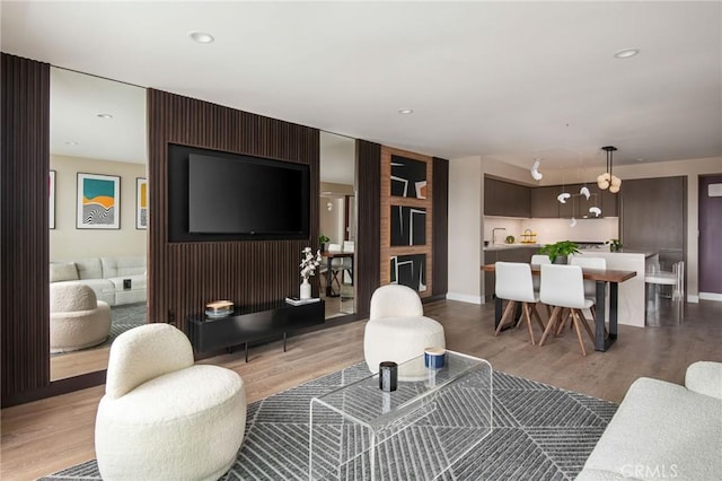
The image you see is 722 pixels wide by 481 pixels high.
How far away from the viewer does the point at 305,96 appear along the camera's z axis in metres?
3.65

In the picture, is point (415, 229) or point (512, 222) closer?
point (415, 229)

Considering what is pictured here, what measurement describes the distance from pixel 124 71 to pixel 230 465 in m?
2.91

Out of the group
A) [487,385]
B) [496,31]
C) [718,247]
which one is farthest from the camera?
[718,247]

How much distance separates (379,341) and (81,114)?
308 cm

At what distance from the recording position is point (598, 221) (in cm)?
816

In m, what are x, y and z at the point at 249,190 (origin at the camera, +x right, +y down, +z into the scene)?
(-1.16, -0.52, 4.12)

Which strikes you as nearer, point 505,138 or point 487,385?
point 487,385

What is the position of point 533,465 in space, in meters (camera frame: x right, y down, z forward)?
(0.91, 1.19, 2.09)

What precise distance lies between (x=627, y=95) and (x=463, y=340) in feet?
9.43

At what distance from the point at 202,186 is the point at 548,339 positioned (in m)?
4.03

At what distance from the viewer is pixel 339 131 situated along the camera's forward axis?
4984 millimetres

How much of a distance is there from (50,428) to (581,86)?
4.67m

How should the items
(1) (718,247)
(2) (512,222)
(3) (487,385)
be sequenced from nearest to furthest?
1. (3) (487,385)
2. (1) (718,247)
3. (2) (512,222)

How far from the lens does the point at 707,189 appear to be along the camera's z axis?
6875mm

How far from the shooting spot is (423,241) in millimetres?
6609

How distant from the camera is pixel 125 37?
2.51 metres

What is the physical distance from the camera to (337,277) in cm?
545

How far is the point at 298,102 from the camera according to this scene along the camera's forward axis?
381cm

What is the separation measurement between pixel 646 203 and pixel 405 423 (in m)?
7.08

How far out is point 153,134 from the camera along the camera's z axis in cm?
346

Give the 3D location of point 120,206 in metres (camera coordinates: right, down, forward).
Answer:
(-2.03, -0.29, 3.32)
